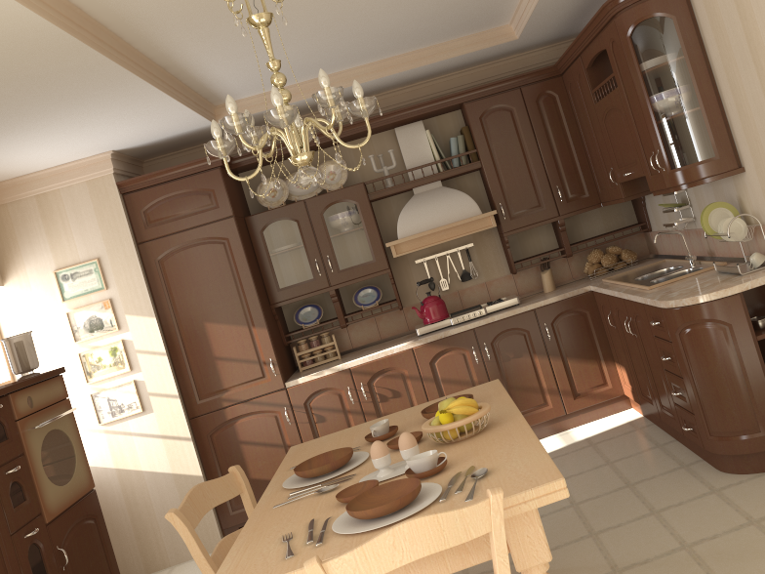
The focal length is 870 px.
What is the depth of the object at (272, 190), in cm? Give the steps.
Edges: (271, 176), (271, 209)
True span ≈ 21.8 cm
Span in the image = 209 - 176 = 33 px
Distance from the camera = focal length * true span / span in the image = 870 * 21.8 / 33 = 574.7 cm
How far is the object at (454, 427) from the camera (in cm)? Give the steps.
Edges: (422, 431), (489, 413)
True span ≈ 22.8 cm
Span in the image = sqrt((489 - 422)^2 + (431 - 413)^2) = 69 px
Distance from the camera = focal length * true span / span in the image = 870 * 22.8 / 69 = 287.5 cm
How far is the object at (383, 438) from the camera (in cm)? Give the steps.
Edges: (365, 440), (398, 429)
True span ≈ 12.7 cm
Span in the image = sqrt((398 - 365)^2 + (440 - 429)^2) = 35 px
Distance from the camera = focal length * true span / span in the image = 870 * 12.7 / 35 = 315.7 cm
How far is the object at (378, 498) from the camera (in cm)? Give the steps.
Edges: (347, 513), (420, 482)
True span ≈ 20.9 cm
Span in the image = sqrt((420 - 347)^2 + (513 - 482)^2) = 79 px
Distance from the camera = focal length * true span / span in the image = 870 * 20.9 / 79 = 230.2 cm
